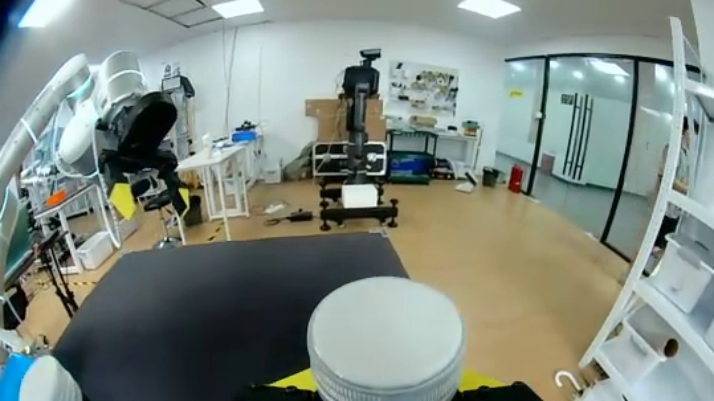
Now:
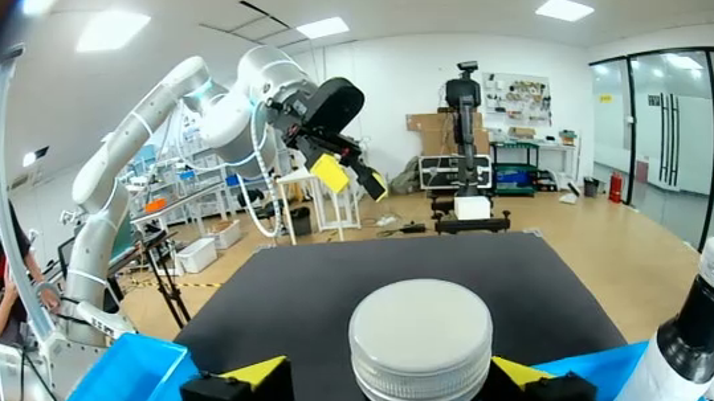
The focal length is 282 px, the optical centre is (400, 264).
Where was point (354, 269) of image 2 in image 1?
[189, 277]
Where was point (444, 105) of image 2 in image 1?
[341, 91]
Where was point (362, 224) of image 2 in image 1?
[250, 212]
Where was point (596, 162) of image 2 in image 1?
[499, 152]
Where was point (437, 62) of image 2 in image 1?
[344, 48]
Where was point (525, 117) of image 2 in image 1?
[428, 106]
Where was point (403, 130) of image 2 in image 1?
[301, 115]
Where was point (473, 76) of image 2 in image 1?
[375, 63]
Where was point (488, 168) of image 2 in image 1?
[382, 155]
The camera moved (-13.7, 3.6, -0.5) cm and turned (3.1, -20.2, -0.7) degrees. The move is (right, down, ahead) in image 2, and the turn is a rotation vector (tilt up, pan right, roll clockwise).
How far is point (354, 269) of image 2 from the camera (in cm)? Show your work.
Match in image 1: (189, 277)
Lens distortion: too large to triangulate
Estimated depth ~ 52.0 cm
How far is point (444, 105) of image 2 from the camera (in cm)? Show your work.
Match in image 1: (341, 91)
Lens distortion: too large to triangulate
Estimated depth ~ 359.5 cm
